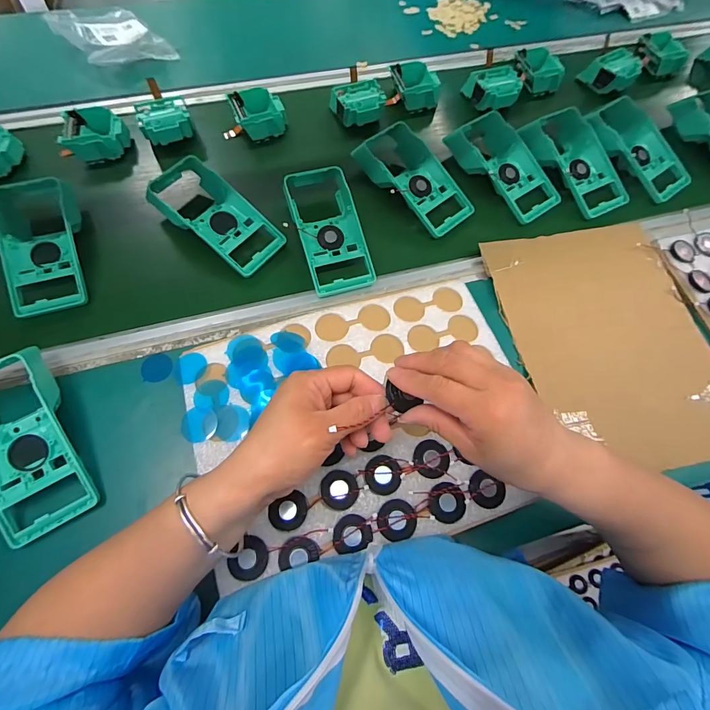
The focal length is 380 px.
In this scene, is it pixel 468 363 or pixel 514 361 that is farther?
pixel 514 361

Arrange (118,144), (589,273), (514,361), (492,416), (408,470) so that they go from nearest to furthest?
(492,416), (408,470), (514,361), (589,273), (118,144)

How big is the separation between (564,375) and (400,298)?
0.732ft

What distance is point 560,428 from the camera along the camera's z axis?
25.2 centimetres

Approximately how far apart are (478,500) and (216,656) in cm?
23.3

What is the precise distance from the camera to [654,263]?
51.9 centimetres

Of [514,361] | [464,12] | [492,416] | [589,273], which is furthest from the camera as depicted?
[464,12]

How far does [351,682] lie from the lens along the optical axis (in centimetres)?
21.2

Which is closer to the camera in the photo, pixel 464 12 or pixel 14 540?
pixel 14 540

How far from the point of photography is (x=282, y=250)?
52.2 cm

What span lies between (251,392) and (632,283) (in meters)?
0.51

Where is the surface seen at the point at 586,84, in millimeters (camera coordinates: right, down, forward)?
(430, -501, 695)

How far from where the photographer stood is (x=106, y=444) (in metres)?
0.40

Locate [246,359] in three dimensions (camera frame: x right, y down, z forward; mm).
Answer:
(-110, 4, 384)

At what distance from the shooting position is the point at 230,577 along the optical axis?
0.32 m

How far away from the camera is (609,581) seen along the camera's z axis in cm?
32.6

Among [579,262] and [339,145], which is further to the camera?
[339,145]

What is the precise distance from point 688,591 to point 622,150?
0.61 m

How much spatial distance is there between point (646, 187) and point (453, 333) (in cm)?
45.1

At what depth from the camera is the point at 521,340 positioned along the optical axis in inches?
18.44

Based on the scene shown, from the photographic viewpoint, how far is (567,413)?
42.9 centimetres

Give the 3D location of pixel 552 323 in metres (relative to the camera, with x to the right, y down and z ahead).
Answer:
(0.253, -0.040, 0.481)

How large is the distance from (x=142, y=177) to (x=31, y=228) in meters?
0.16
